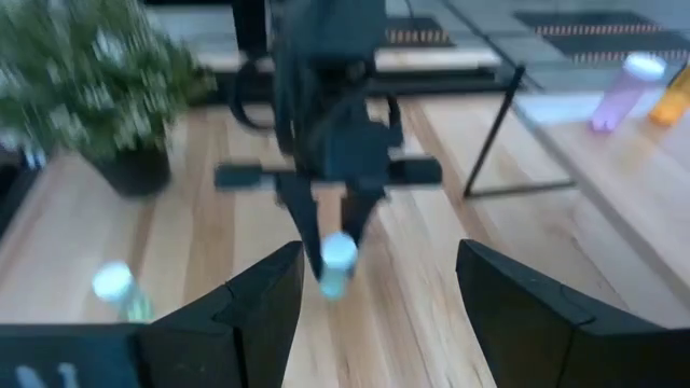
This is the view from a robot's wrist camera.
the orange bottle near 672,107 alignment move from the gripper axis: Right: 0.286 m, then up: 0.021 m
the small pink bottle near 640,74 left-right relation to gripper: Right
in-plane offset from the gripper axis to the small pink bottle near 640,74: Right: 0.217 m, then up: 0.050 m
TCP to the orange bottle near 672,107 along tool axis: 0.232 m
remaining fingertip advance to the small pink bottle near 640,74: 0.192 m
